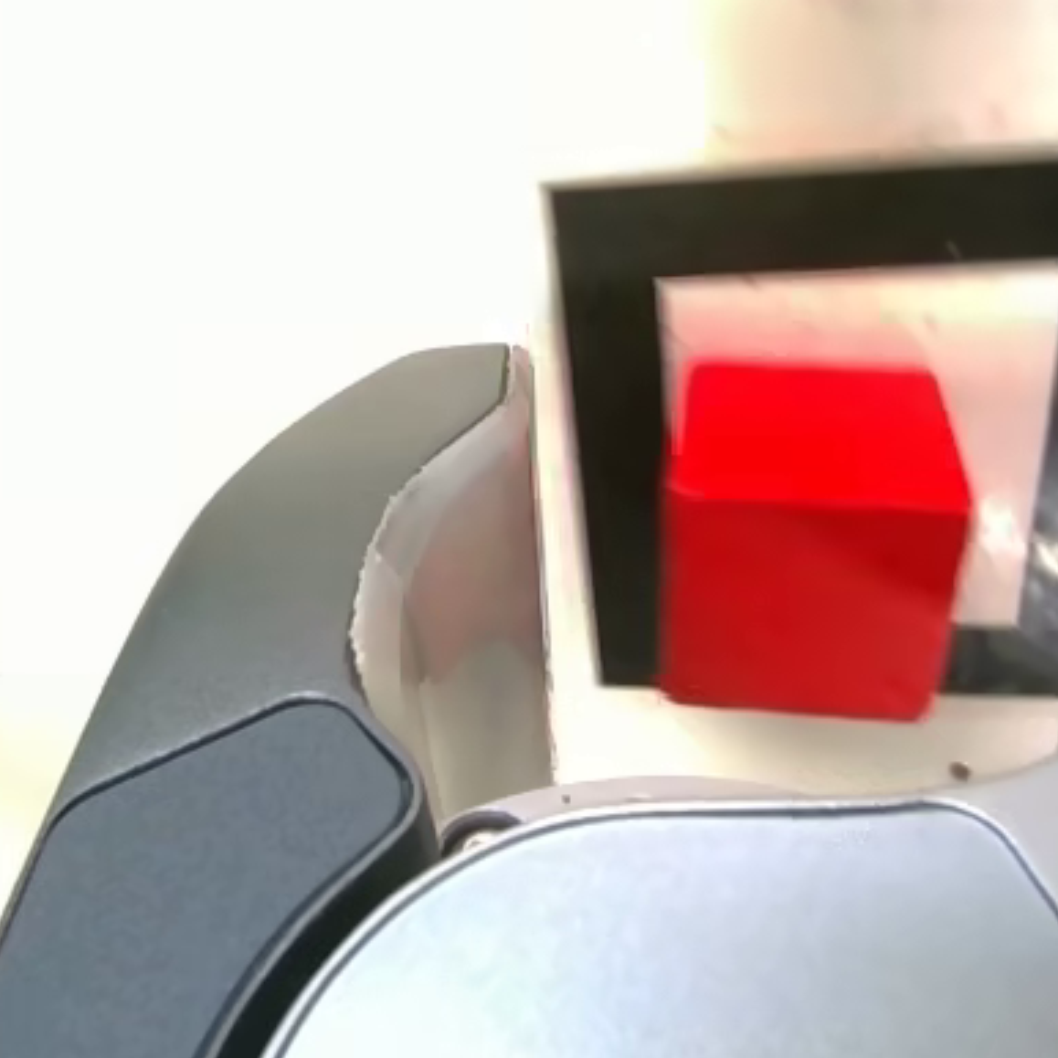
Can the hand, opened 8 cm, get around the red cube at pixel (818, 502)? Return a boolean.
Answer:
true
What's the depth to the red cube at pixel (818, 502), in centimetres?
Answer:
14.5 cm
